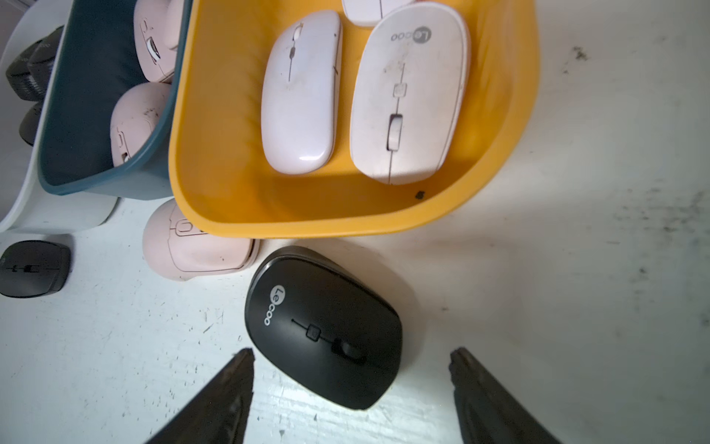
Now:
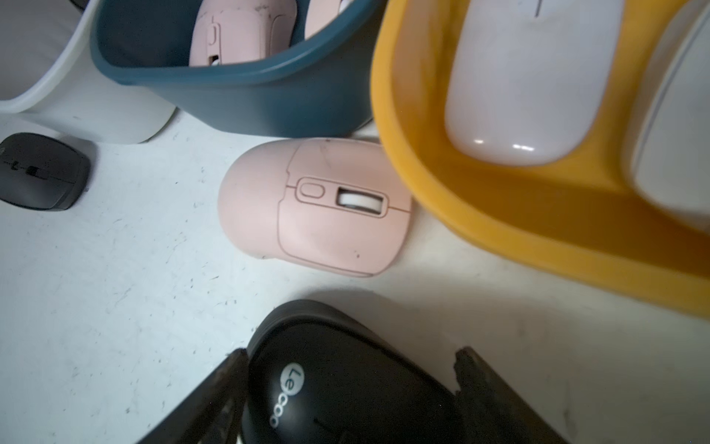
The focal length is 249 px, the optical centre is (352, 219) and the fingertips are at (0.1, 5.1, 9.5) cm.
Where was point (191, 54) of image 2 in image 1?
[113, 156]
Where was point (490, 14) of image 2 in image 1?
[270, 84]
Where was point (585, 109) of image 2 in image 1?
[324, 127]
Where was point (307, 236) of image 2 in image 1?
[189, 256]
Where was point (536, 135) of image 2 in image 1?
[308, 150]
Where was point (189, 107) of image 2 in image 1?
[117, 193]
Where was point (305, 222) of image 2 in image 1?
[186, 248]
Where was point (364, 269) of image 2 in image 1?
[230, 266]
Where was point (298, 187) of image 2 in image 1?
[177, 227]
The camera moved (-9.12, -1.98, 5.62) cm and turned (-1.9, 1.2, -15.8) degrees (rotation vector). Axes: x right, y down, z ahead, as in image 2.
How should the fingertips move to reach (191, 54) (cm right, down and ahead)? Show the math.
In image 1: (113, 156)
Lens distortion: small
With the camera's turn undone = (113, 156) rotated by (1.9, -1.2, 15.8) degrees = (128, 80)
Parallax in x = 128 - 191 = -63 px
Pixels from centre = 128 - 352 = -224 px
Depth = (focal length · move right - pixels from centre · move ahead) / parallax = (249 · (-9.12) - (-224) · 5.62) / (-63) = (-2270.88 - (-1258.88)) / (-63) = -1012 / (-63) = 16.1 cm
Right of the camera ≈ -10.5 cm
Down from the camera ≈ -10.0 cm
Offset = (right, down, depth) - fingertips = (-10.5, -10.0, 16.1) - (0.1, 5.1, 9.5) = (-10.6, -15.1, 6.6) cm
Between the fingers? no
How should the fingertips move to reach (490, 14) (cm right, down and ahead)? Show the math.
In image 1: (270, 84)
Lens distortion: small
With the camera's turn undone = (270, 84) rotated by (1.9, -1.2, 15.8) degrees = (305, 54)
Parallax in x = 305 - 490 = -185 px
Pixels from centre = 305 - 352 = -47 px
Depth = (focal length · move right - pixels from centre · move ahead) / parallax = (249 · (-9.12) - (-47) · 5.62) / (-185) = (-2270.88 - (-264.14)) / (-185) = -2006.74 / (-185) = 10.8 cm
Right of the camera ≈ 6.0 cm
Down from the camera ≈ -8.3 cm
Offset = (right, down, depth) - fingertips = (6.0, -8.3, 10.8) - (0.1, 5.1, 9.5) = (5.9, -13.4, 1.3) cm
Between the fingers? no
